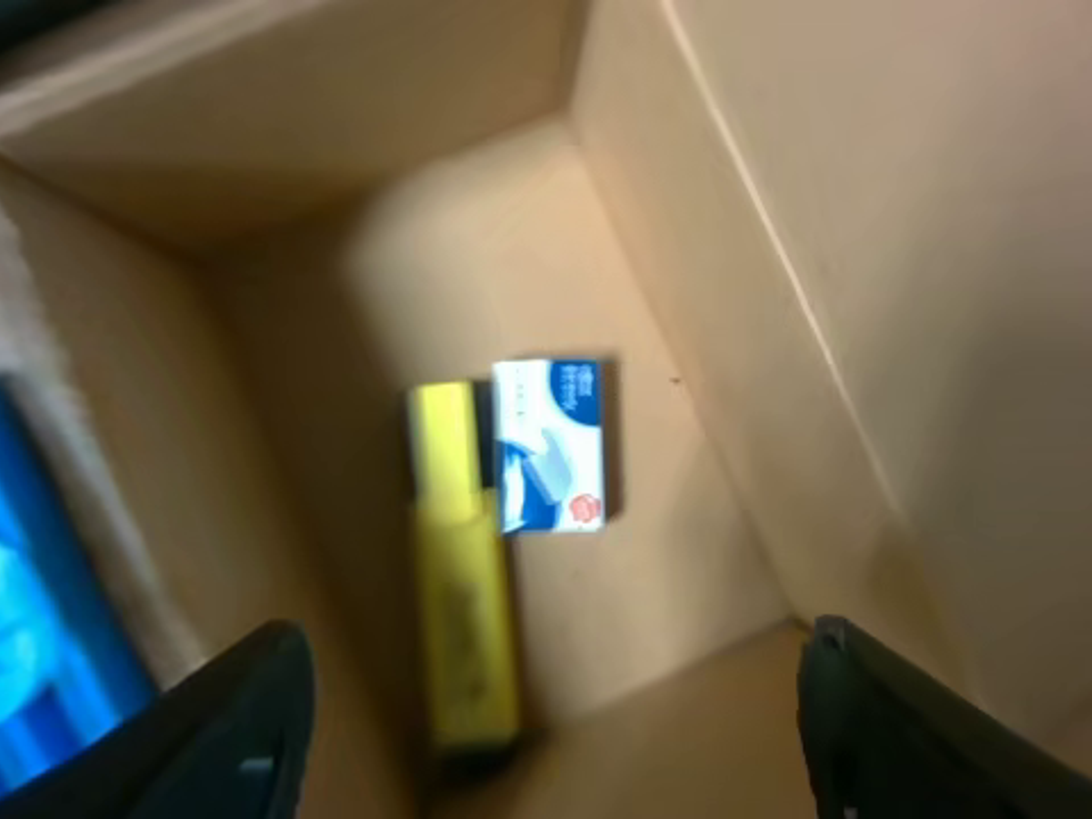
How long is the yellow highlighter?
Approx. 11.2 centimetres.
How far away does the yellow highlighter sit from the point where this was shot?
Approx. 22.2 centimetres.
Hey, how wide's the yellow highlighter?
Approx. 2.5 centimetres.
